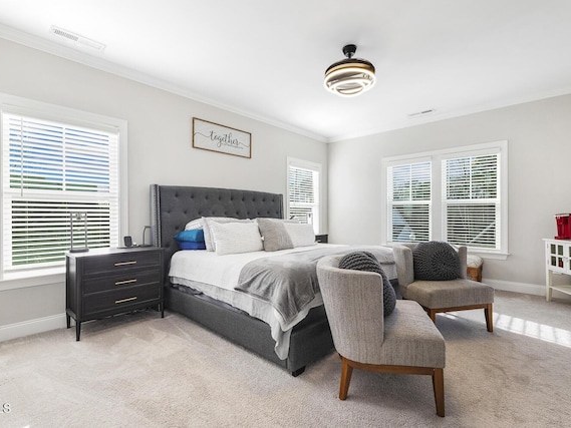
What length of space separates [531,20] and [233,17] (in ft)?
8.09

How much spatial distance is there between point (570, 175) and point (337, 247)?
124 inches

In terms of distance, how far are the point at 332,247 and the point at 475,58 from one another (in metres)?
2.51

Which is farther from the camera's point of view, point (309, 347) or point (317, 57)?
point (317, 57)

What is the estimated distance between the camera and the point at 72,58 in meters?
3.01

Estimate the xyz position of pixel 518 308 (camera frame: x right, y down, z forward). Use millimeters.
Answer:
(2730, 1105, 3295)

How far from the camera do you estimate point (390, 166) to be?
17.1 ft

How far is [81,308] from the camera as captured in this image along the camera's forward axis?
261cm

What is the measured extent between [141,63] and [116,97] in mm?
471

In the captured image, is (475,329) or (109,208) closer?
(475,329)

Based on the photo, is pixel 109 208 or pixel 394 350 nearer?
pixel 394 350

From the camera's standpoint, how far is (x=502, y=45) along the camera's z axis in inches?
106

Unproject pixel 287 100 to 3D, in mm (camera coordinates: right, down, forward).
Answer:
(39, -1620, 4175)

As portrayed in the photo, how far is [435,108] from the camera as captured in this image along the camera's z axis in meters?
4.35

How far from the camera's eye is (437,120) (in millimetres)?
4662

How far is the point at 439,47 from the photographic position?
2756 mm

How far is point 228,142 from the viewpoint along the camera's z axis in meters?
4.40

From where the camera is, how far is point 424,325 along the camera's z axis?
1.72m

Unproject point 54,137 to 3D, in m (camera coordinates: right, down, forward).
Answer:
(-2.24, -0.74, 2.95)

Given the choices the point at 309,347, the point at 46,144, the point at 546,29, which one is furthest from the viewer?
the point at 46,144

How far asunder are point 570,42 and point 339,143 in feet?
12.1

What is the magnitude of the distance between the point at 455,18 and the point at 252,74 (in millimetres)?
2080

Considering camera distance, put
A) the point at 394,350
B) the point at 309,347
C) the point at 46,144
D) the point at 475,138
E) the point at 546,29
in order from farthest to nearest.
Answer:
the point at 475,138, the point at 46,144, the point at 546,29, the point at 309,347, the point at 394,350
